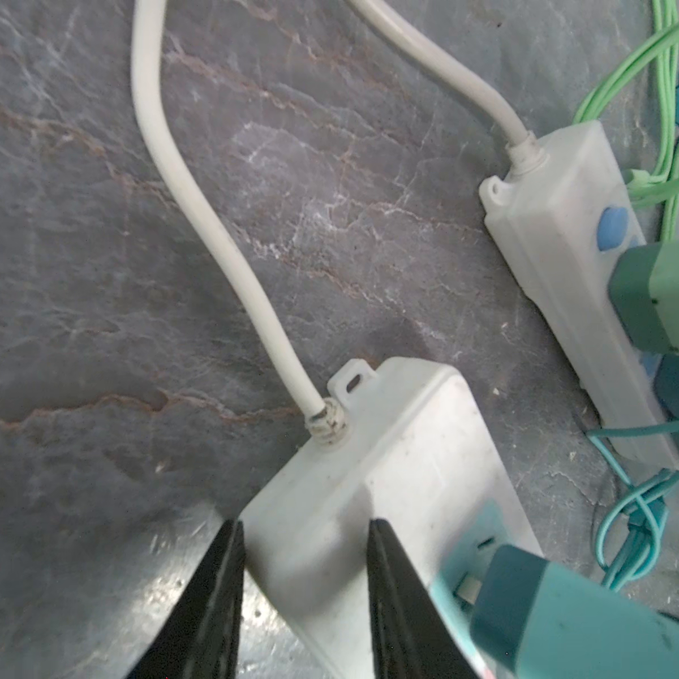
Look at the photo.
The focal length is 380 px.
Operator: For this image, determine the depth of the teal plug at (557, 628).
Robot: 8.8 cm
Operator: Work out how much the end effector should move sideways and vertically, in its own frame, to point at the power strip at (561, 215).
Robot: right 9.8 cm / up 5.9 cm
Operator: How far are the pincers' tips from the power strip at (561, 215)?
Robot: 14.0 cm
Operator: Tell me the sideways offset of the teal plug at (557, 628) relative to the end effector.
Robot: right 6.0 cm
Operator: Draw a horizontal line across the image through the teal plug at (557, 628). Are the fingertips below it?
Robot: no
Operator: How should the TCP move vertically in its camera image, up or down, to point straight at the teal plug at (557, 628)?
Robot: down
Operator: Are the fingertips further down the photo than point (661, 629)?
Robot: no
